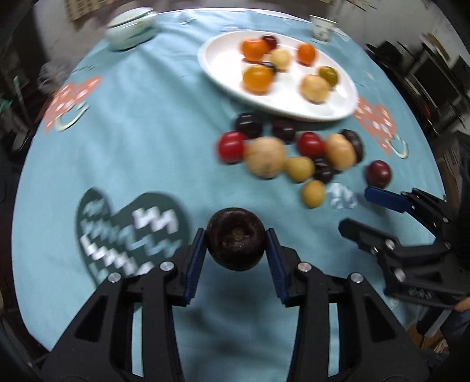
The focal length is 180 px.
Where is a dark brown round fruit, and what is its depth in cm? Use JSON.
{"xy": [235, 236], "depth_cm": 11.0}
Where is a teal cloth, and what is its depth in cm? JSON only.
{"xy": [150, 127], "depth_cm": 19.1}
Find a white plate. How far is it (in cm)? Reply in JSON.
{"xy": [221, 58], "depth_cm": 23.8}
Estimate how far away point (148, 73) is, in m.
0.228
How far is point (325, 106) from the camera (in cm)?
22.5
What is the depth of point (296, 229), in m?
0.166
